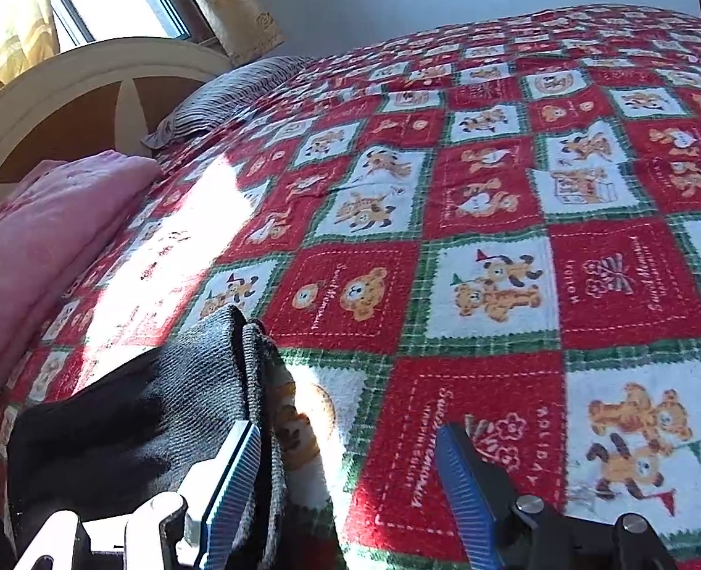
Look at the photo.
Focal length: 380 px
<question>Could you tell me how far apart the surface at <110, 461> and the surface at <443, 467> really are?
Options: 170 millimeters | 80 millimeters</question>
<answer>170 millimeters</answer>
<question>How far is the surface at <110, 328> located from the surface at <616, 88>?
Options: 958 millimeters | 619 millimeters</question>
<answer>619 millimeters</answer>
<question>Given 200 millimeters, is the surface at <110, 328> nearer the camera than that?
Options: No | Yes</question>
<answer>No</answer>
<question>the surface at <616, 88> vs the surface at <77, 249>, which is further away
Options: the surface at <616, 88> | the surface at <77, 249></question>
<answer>the surface at <77, 249></answer>
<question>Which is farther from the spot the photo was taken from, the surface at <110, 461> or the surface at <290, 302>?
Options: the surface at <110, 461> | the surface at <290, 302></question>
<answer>the surface at <290, 302></answer>
